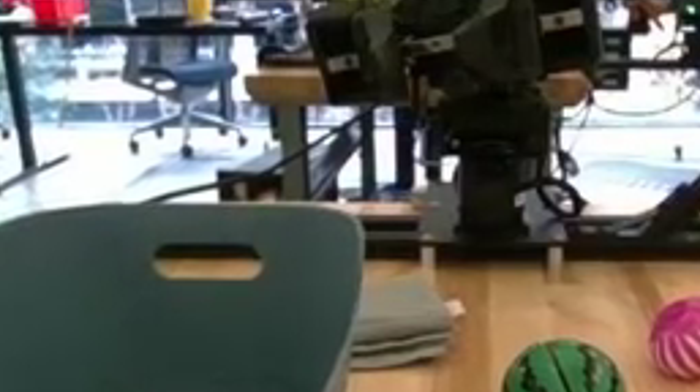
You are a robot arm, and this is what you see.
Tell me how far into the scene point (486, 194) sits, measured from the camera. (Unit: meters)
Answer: 0.751 m
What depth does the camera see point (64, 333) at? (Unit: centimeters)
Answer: 49.0 cm
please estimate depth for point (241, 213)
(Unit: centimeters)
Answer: 49.4 cm
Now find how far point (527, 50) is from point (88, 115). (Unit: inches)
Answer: 173.9 in
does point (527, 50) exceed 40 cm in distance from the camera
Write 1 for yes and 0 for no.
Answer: 1
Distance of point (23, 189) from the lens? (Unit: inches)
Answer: 167.0 in
